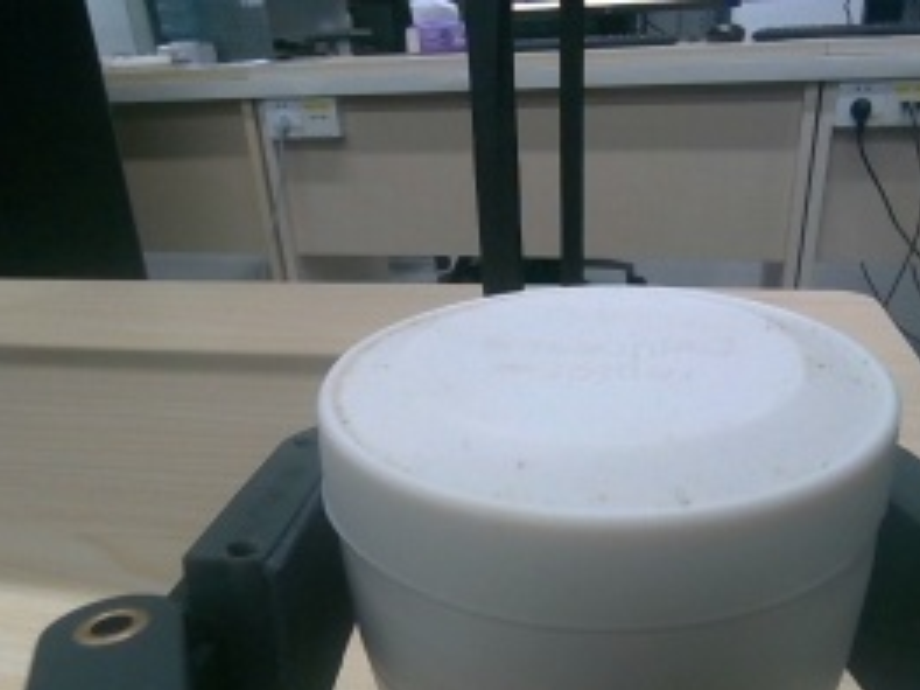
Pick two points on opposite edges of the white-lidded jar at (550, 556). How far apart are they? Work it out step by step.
Real size ≈ 4.6 cm
Opposite edges: (348, 556), (869, 556)
Size in pixels = 869 - 348 = 521 px
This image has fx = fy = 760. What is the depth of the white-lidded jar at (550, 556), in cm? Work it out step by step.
Depth = focal length × real size / size in pixels = 760 × 4.6 / 521 = 6.7 cm
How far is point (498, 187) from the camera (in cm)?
23.8
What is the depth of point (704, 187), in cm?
147.9
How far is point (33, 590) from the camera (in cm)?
27.0
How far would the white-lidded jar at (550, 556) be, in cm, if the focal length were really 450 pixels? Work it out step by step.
Depth = focal length × real size / size in pixels = 450 × 4.6 / 521 = 4.0 cm
